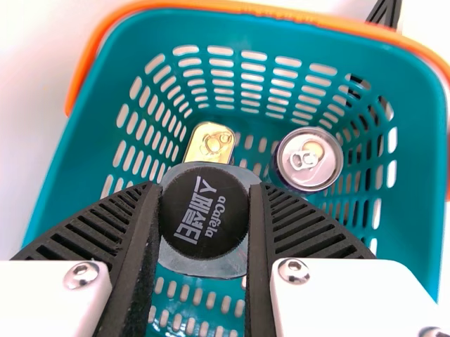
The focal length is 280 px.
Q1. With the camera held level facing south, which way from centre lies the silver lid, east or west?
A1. west

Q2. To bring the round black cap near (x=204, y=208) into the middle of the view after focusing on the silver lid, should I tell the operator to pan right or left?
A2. left

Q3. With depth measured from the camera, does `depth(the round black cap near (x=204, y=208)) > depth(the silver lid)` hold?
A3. no

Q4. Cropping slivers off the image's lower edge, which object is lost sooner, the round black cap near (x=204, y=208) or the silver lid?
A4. the round black cap

